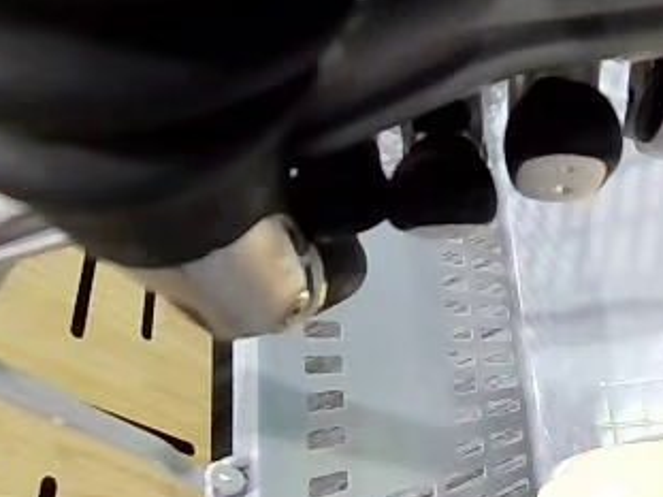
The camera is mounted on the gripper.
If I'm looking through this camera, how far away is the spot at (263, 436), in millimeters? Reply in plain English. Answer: The camera sees the spot at (263, 436) at a depth of 225 mm.
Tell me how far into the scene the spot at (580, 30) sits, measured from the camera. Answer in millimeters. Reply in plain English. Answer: The estimated depth of the spot at (580, 30) from the camera is 66 mm.
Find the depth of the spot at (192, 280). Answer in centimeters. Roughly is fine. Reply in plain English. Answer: The estimated depth of the spot at (192, 280) from the camera is 9 cm.
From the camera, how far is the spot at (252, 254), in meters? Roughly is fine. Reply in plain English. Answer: Looking through the camera, the spot at (252, 254) is about 0.09 m away.
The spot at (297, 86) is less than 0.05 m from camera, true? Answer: no
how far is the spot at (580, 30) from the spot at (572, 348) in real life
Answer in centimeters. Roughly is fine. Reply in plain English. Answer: distance from the spot at (572, 348) to the spot at (580, 30) is roughly 31 cm
